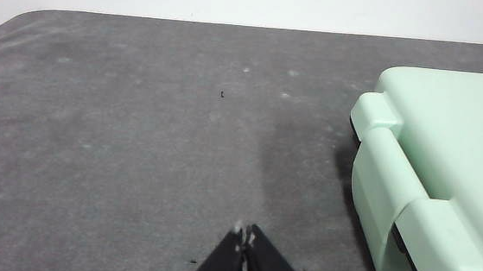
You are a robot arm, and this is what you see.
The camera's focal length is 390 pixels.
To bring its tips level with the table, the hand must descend 11 cm.
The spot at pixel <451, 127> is 9 cm above the table.
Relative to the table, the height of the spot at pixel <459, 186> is 8 cm.
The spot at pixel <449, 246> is 8 cm above the table.
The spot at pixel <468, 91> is 9 cm above the table.
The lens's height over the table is 20 cm.
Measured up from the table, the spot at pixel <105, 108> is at 0 cm.
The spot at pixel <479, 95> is 9 cm above the table.
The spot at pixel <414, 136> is 8 cm above the table.
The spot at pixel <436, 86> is 9 cm above the table.
